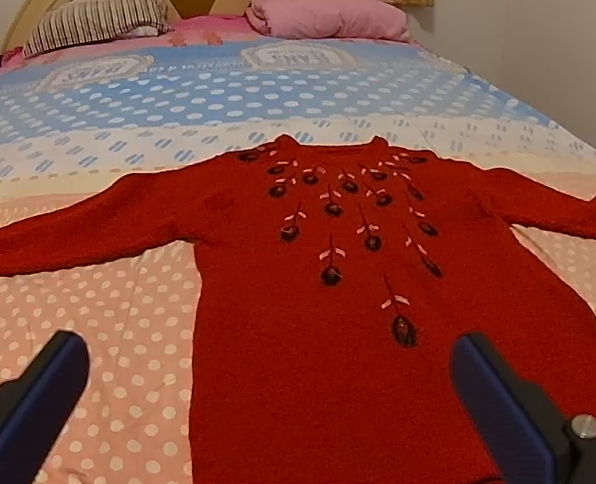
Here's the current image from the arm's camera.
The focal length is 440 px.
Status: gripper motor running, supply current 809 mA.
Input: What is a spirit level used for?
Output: It is used to check whether a surface is horizontal or vertical.
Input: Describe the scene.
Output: A red long-sleeved top with dark, leaf-like decorations around the neckline is spread out on a bed. The bedding has blue and peach areas with pale dots, and there are pillows at the far end. Two dark gripper fingers show at the lower edges of the view.
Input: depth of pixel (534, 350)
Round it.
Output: 31 centimeters
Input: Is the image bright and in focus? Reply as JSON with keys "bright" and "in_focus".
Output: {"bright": true, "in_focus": true}
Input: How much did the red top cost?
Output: Can't tell from the photo.
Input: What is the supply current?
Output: 809 mA
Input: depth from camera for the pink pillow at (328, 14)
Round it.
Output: 135 centimeters
